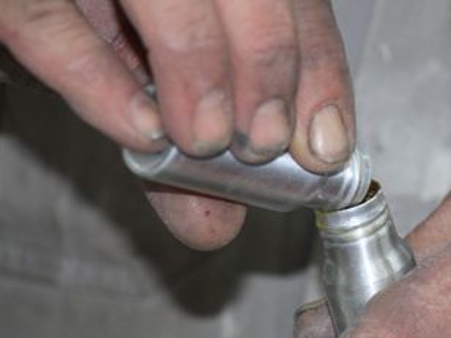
the silver metal cylinder located at (x=255, y=179) real-world length: 6 centimetres.
the silver metal cylinder located at (x=255, y=179) depth value: 38 centimetres.
